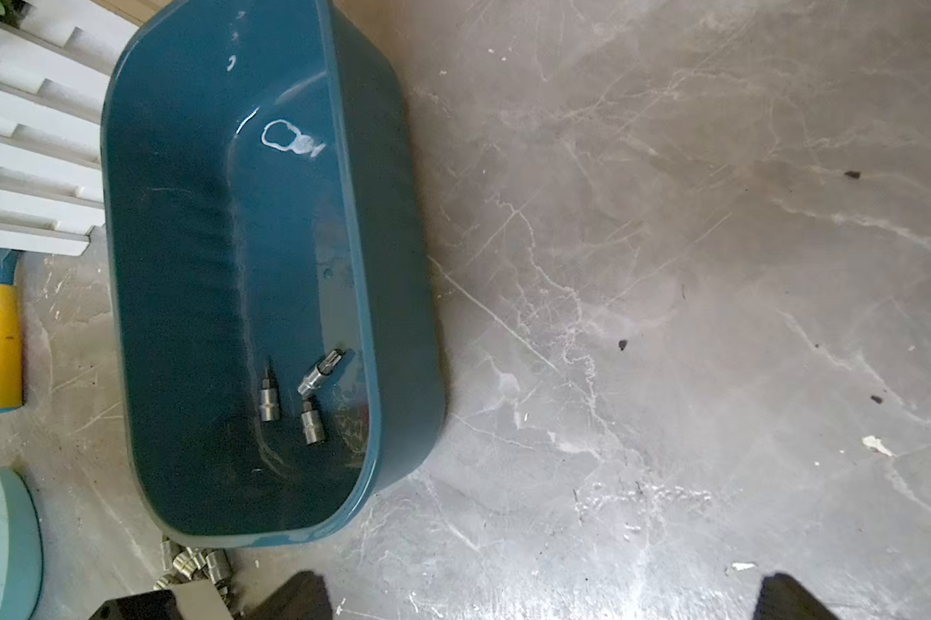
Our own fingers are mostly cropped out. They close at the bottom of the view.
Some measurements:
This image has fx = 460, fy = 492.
Do I correct left or right to get aligned with the storage box at (170, 279)?
Answer: left
How far is the storage box at (170, 279) beyond where the jaws currently end, along the gripper axis, in m? Round it. Digits only.
Answer: 0.19
